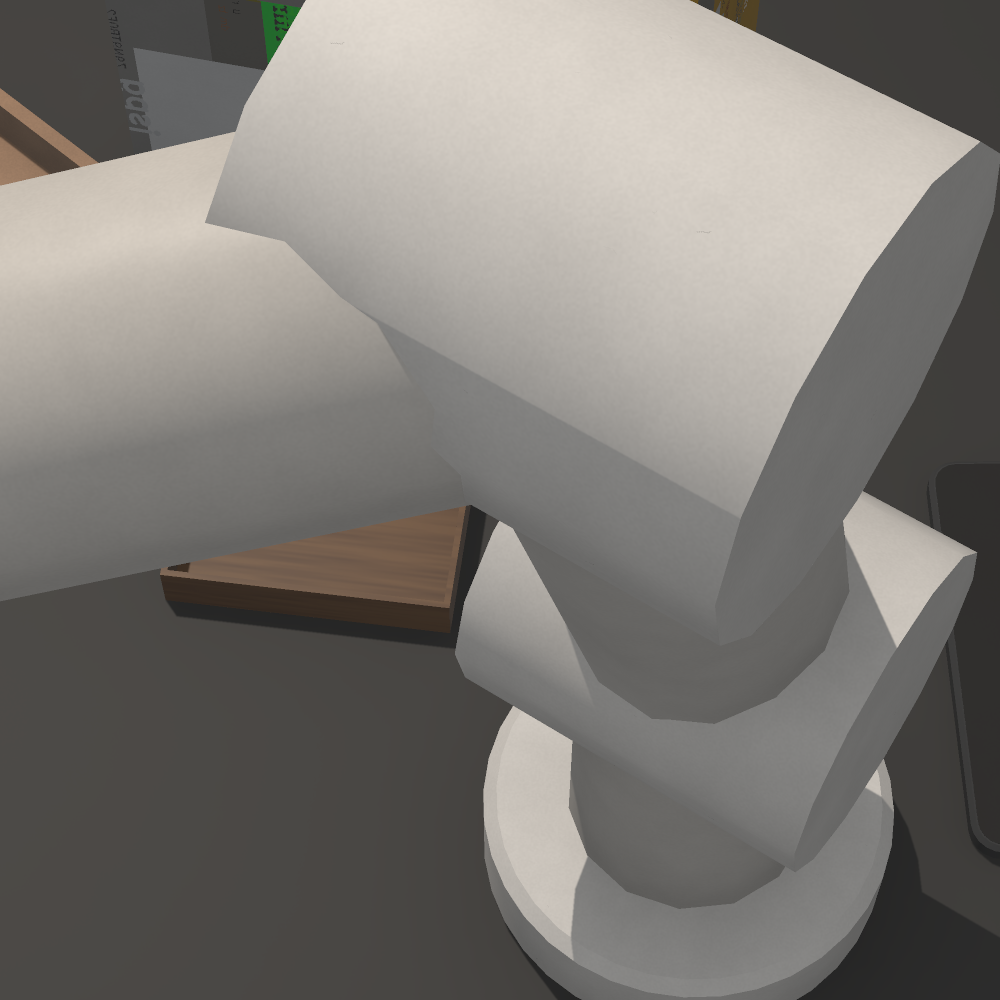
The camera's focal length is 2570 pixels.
(1) How far from the camera would you say the spot at pixel (669, 608) is?
Solution: Approximately 42.9 cm.
(2) Is the spot at pixel (207, 43) in excess of 40 cm from the lens?
Solution: Yes.
(3) Which would the camera see as farther away: the spot at pixel (610, 947) or the spot at pixel (783, 176)?
Solution: The more distant is the spot at pixel (610, 947).
(4) Camera distance of the spot at pixel (443, 188)?
Solution: It's roughly 40.6 cm from the lens.
(5) Depth of the spot at pixel (798, 526) from the viewer?
Solution: Close to 43.9 cm.
(6) how about the spot at pixel (297, 147), is it farther than 18 cm from the camera
Solution: Yes.
